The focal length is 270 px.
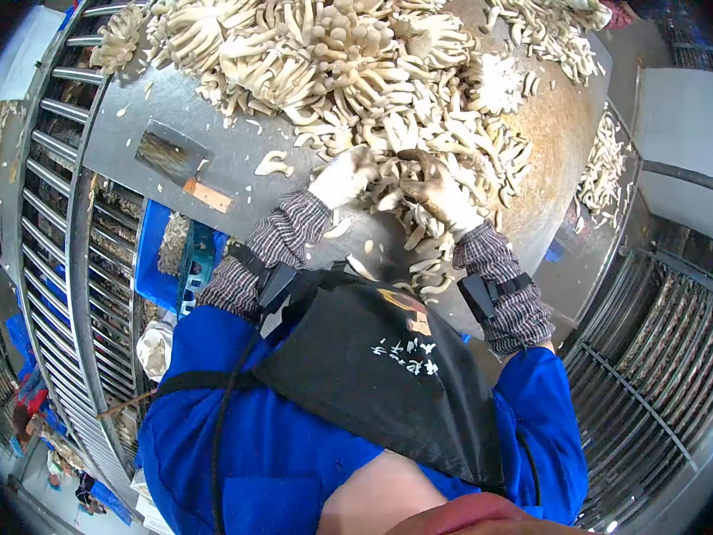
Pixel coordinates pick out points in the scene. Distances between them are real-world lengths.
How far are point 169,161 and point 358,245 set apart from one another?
464 mm

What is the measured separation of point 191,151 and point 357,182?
36.5cm

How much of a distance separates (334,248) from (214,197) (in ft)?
0.907

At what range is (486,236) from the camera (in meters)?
0.361

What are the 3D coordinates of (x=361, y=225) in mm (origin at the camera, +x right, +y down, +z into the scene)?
(10, -87, 565)

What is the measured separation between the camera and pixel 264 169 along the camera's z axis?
0.483 m

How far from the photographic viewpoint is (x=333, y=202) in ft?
1.299

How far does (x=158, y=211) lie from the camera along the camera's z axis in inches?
40.11

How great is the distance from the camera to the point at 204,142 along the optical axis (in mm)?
464

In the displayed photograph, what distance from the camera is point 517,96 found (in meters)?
0.392

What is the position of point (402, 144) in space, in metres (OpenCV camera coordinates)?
(0.084, -0.225, 0.458)

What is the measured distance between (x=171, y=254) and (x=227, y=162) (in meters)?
1.037

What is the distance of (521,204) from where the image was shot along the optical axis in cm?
58.3

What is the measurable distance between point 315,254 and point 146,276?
1122 millimetres

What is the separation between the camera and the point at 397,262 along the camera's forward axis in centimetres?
60.4

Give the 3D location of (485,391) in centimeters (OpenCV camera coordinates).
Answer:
(14.7, 14.2, 26.3)

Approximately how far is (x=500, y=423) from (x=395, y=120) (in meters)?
0.505

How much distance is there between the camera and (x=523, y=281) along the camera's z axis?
346 millimetres
